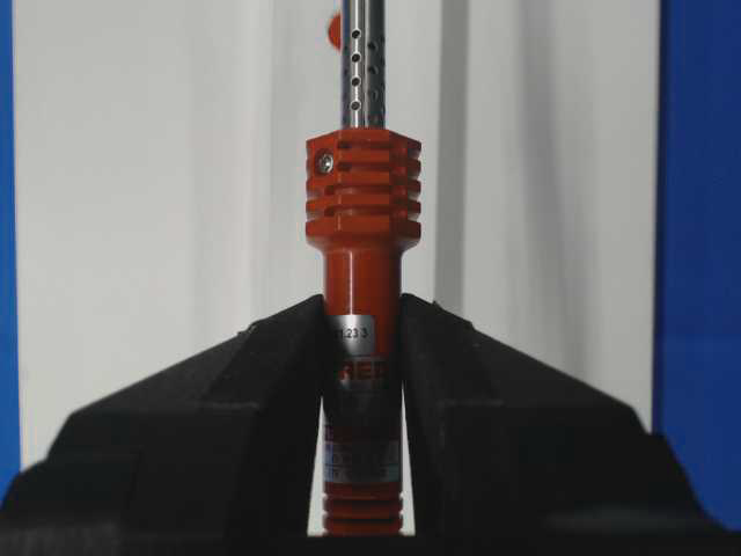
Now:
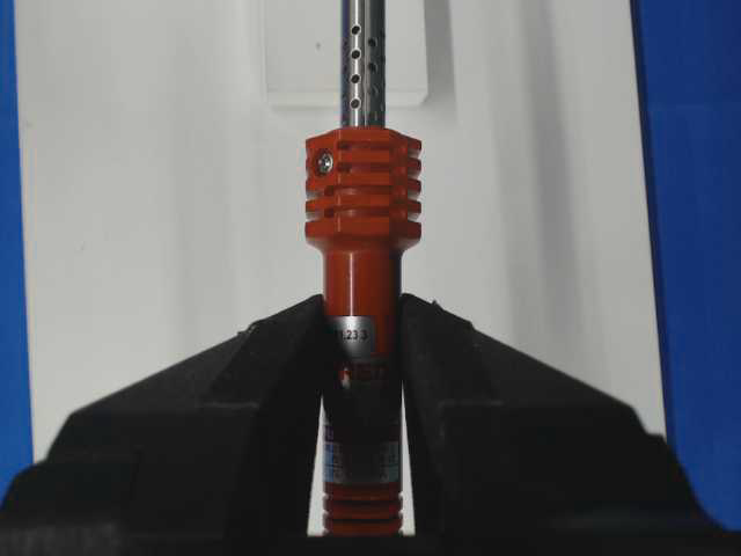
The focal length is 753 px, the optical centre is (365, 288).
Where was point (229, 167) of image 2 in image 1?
hidden
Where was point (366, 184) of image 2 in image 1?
moved
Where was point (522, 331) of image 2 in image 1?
out of view
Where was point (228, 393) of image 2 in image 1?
on the gripper
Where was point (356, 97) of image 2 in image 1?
moved
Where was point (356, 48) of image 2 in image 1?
moved
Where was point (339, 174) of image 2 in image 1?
moved
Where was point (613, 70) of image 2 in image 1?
[631, 320]
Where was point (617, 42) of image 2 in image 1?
[638, 290]
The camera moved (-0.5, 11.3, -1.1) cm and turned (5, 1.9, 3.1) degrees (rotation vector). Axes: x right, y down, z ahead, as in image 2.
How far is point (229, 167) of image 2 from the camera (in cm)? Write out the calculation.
Same point in image 1: hidden, so can't triangulate
Depth ≈ 26.0 cm
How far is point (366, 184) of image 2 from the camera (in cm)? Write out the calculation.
Same point in image 1: it moved, so can't triangulate
Depth ≈ 14.9 cm
